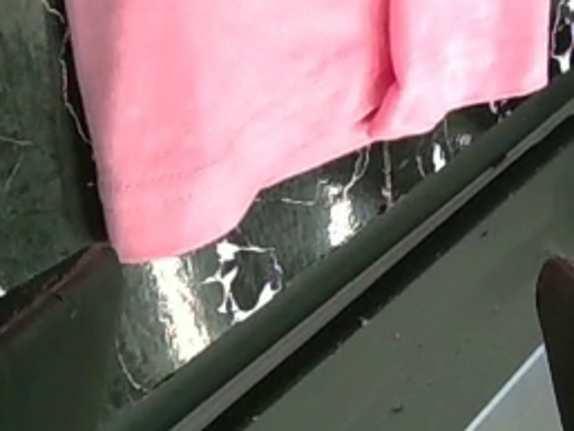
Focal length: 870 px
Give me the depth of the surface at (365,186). 32.3cm
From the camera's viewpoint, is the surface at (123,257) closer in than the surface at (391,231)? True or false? true
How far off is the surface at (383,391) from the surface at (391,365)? 1.3cm
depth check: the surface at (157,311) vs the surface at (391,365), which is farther the surface at (391,365)
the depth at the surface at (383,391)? 37.8cm
